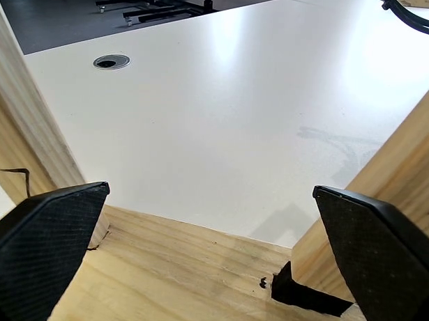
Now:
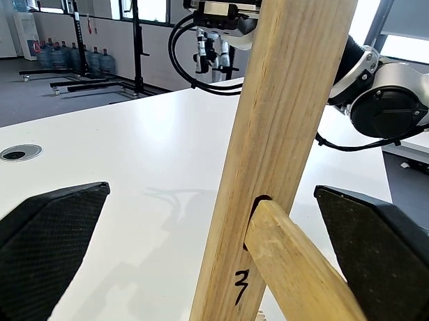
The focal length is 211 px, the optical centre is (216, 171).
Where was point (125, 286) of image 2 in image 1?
[220, 193]
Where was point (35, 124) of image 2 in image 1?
[120, 37]
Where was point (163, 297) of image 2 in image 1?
[259, 210]
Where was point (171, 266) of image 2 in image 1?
[264, 183]
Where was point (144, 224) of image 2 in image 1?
[233, 140]
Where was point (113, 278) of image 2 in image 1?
[208, 183]
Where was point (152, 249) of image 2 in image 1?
[243, 165]
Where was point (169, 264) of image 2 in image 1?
[263, 181]
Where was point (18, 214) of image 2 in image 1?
on the gripper
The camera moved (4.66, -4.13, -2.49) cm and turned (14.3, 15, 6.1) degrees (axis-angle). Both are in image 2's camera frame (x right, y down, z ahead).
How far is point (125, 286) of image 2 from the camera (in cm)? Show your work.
Match in image 1: (220, 193)
Lens distortion: small
Corrected for the turn = (220, 193) rotated by (-14.3, -15, -6.1) degrees = (168, 253)
Shift in x = 168 - 125 = 43 px
Pixels from centre = 168 - 216 = -48 px
Depth = (focal length * move right - pixels from centre * move ahead) / shift = (211 * 4.66 - (-48) * (-2.49)) / 43 = (983.26 - 119.52) / 43 = 863.74 / 43 = 20.1 cm
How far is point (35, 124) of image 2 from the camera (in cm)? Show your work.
Match in image 1: (120, 37)
Lens distortion: small
Corrected for the turn = (120, 37) rotated by (-14.3, -15, -6.1) degrees = (47, 100)
Shift in y = 100 - 124 = -24 px
Pixels from centre = 100 - 171 = -71 px
Depth = (focal length * move down - pixels from centre * move ahead) / shift = (211 * (-4.13) - (-71) * (-2.49)) / (-24) = (-871.43 - 176.79) / (-24) = -1048.22 / (-24) = 43.7 cm
